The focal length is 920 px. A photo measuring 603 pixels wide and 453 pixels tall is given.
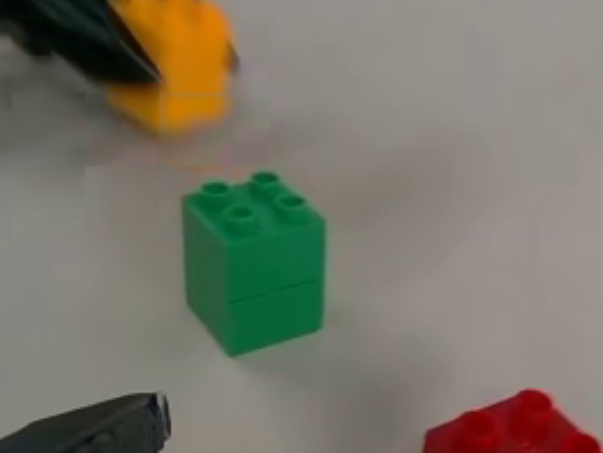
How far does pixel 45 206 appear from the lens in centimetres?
33.6

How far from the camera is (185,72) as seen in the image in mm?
369

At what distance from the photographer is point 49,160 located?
36.4 cm

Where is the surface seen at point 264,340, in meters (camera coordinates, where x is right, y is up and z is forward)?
(-0.011, -0.034, 0.273)

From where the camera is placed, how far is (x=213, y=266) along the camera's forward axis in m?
0.26

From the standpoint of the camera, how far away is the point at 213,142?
38.3 cm

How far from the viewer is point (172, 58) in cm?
36.4

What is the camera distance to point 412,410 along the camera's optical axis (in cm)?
25.2

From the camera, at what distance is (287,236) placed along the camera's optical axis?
25.9cm

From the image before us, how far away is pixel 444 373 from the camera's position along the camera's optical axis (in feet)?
0.88
